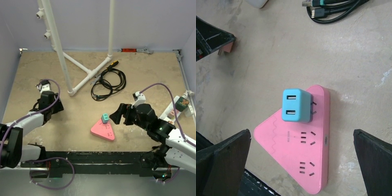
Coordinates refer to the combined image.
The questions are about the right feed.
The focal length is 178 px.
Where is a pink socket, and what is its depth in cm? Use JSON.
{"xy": [299, 151], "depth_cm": 25.1}
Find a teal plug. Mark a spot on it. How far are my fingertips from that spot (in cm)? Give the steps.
Where the fingertips would meet: pixel (302, 132), depth ≈ 14.8 cm
Teal plug: pixel (296, 106), depth ≈ 21.0 cm
Ahead = object depth - fingertip depth = 21.0 - 14.8 = 6.2 cm
Right of the fingertips ≈ -0.8 cm
Down from the fingertips ≈ -1.9 cm
Total distance = √(ahead² + right² + down²) = √(6.2² + (-0.8)² + (-1.9)²) = 6.5 cm
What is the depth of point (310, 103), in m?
0.237
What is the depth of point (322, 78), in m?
0.283
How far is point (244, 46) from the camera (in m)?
0.400
